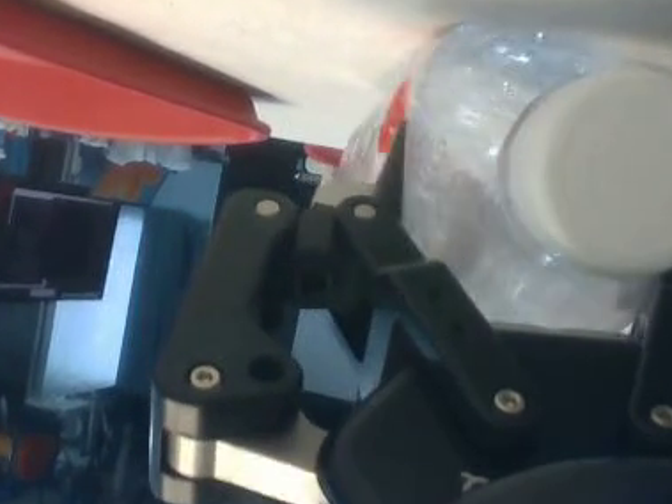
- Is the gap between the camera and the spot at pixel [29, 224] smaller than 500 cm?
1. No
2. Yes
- 2
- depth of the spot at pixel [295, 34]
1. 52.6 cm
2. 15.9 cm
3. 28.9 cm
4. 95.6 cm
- 3
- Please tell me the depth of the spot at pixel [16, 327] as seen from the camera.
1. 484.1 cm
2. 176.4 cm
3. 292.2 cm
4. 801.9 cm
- 1
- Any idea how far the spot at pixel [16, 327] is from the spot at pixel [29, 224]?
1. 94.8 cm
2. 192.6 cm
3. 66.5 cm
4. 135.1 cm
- 2
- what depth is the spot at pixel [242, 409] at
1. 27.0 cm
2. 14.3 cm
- 2
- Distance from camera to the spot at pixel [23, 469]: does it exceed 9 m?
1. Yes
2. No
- 2
